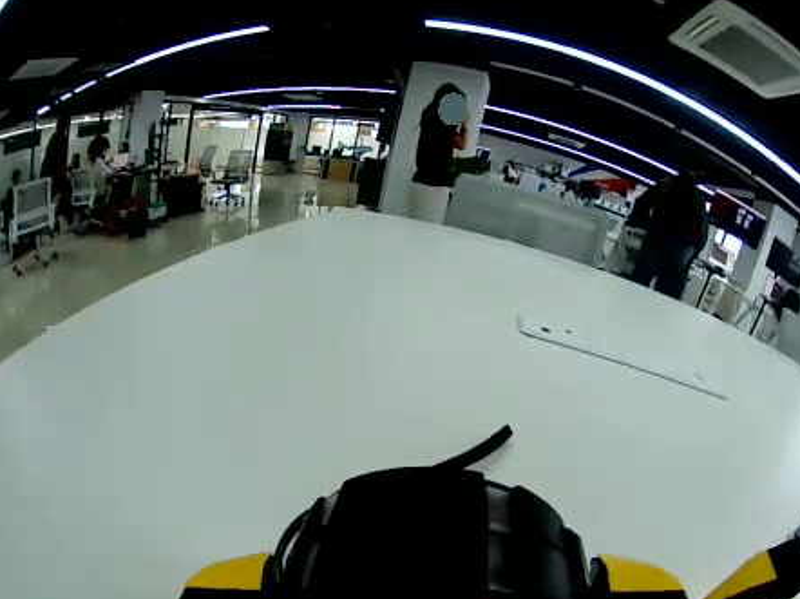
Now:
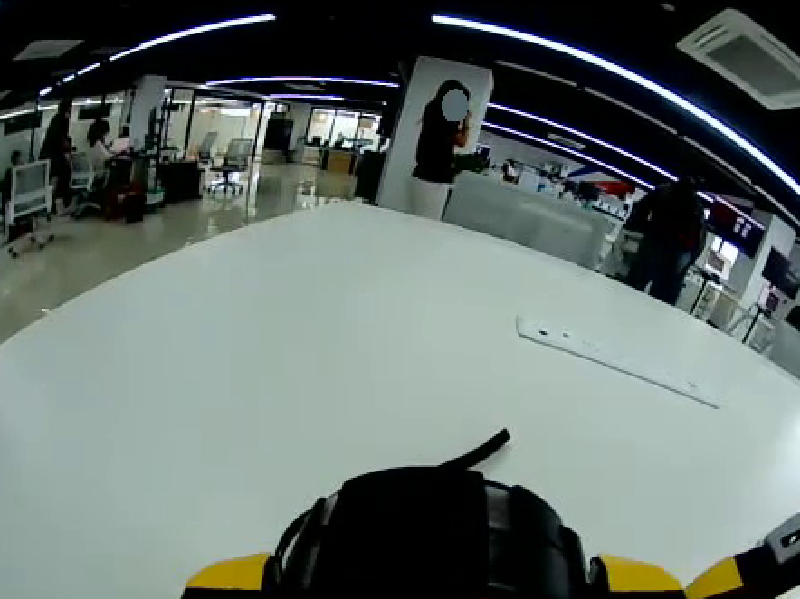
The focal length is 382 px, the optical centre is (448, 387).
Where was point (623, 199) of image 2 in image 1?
[625, 196]
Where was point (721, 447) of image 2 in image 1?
[728, 439]
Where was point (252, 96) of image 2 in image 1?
[250, 108]
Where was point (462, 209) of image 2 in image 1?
[463, 211]
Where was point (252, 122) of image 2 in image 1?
[251, 133]
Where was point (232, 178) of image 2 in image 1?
[234, 190]
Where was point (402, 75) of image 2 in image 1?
[399, 81]
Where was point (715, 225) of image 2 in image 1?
[717, 217]
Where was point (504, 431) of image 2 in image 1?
[506, 428]
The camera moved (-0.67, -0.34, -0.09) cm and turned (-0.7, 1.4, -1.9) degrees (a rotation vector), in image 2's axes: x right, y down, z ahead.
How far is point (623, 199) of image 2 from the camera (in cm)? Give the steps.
Match in image 1: (625, 196)
Lens distortion: too large to triangulate
Estimated depth ≈ 497.8 cm
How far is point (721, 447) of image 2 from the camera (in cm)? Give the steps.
Match in image 1: (728, 439)
Lens distortion: too large to triangulate
Estimated depth ≈ 32.2 cm
